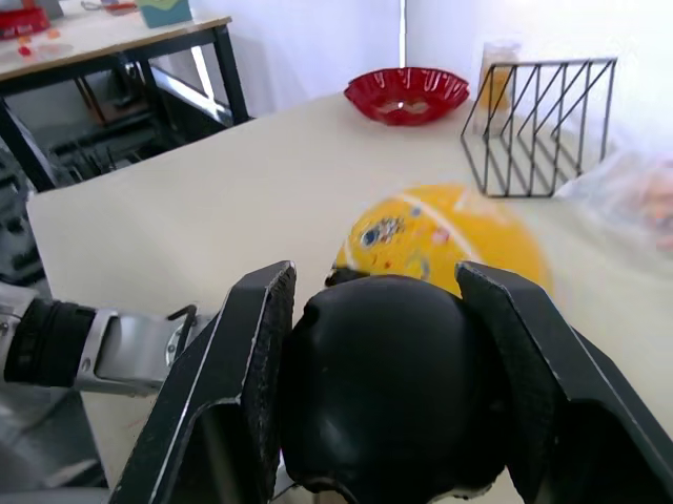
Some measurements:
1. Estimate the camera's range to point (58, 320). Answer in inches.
Depth: 11.5 inches.
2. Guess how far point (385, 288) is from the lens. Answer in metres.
Depth: 0.084 metres.
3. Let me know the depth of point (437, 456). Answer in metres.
Its depth is about 0.064 metres.
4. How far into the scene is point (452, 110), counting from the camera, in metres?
0.751 metres or so.
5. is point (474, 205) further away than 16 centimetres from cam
yes
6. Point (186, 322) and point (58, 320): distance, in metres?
They're about 0.088 metres apart.
